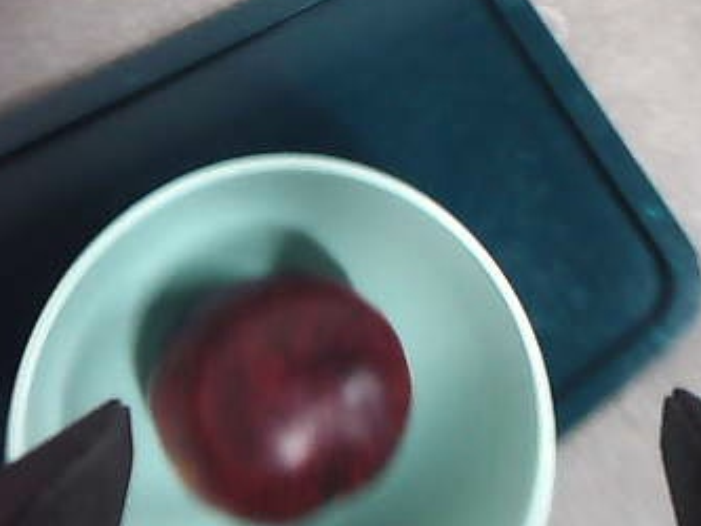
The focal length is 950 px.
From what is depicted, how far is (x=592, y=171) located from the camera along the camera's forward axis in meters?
0.31

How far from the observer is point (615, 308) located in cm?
30.5

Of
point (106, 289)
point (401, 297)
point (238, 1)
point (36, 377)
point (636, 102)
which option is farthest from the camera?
point (636, 102)

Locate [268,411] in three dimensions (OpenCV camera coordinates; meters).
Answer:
(-0.019, 0.034, 0.223)

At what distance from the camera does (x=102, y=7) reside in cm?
28.7

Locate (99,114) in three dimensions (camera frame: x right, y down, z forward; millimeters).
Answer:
(-72, -43, 277)

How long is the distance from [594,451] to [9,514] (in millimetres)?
232

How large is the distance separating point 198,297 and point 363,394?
0.07 m

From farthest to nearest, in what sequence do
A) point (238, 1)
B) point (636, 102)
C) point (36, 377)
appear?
1. point (636, 102)
2. point (238, 1)
3. point (36, 377)

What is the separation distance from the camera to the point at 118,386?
10.21 inches

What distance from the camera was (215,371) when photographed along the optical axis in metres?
0.23

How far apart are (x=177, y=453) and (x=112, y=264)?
0.156ft

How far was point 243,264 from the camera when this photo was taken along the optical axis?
10.61 inches

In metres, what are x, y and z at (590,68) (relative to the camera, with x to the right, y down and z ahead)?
(0.084, -0.068, 0.325)

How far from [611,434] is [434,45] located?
137mm

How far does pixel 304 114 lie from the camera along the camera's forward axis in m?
0.29

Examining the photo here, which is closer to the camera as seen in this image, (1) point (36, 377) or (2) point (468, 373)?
(1) point (36, 377)

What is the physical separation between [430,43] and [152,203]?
125 millimetres

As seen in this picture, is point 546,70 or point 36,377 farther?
point 546,70

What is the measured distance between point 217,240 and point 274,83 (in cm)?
6.1

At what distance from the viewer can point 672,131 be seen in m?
0.33

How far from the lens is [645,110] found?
328mm
